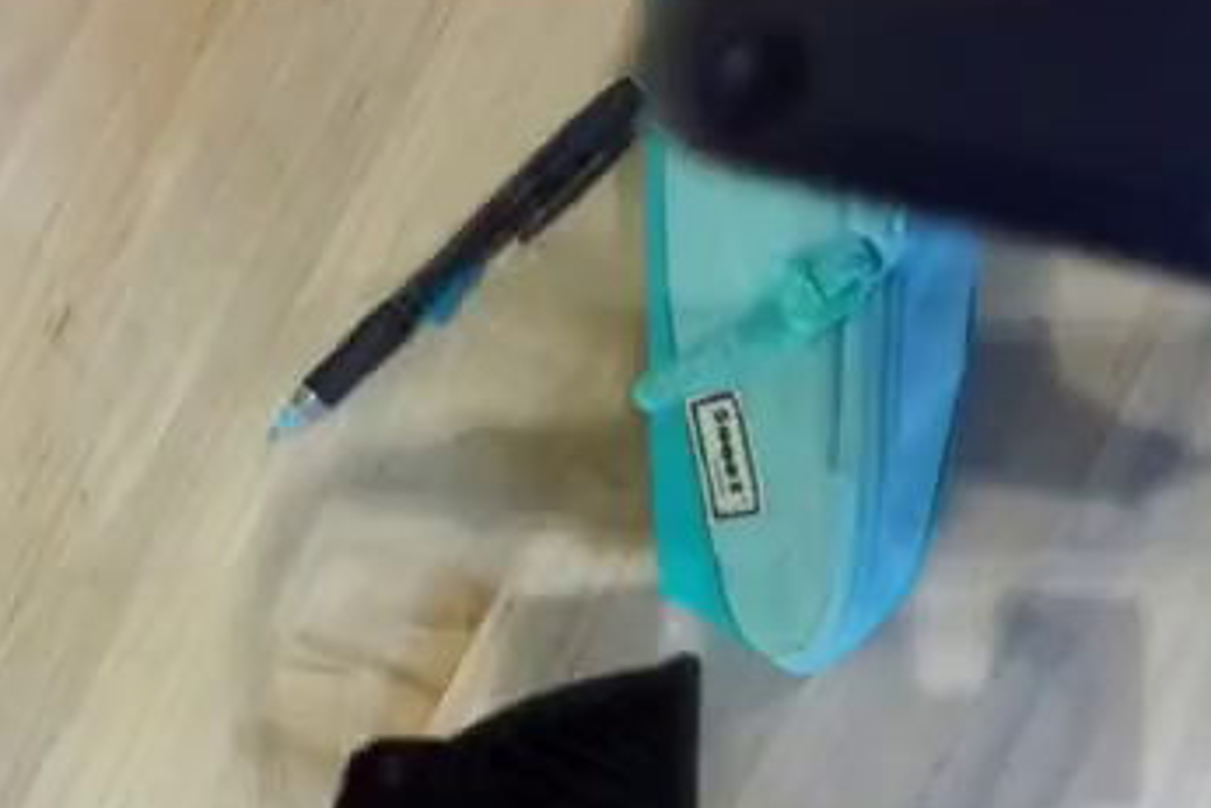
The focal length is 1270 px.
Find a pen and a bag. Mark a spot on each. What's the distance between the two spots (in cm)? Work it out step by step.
Pen: at (453, 267), depth ≈ 36.5 cm
Bag: at (799, 442), depth ≈ 30.4 cm
Offset across the image ≈ 11.1 cm
Depth offset = 36.5 - 30.4 = 6.1 cm
Straight-line distance = sqrt(offset across the image^2 + depth offset^2) = sqrt(11.1^2 + 6.1^2) = 12.7 cm
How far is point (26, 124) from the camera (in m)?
0.364
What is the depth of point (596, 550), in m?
0.374
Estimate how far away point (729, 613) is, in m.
0.349
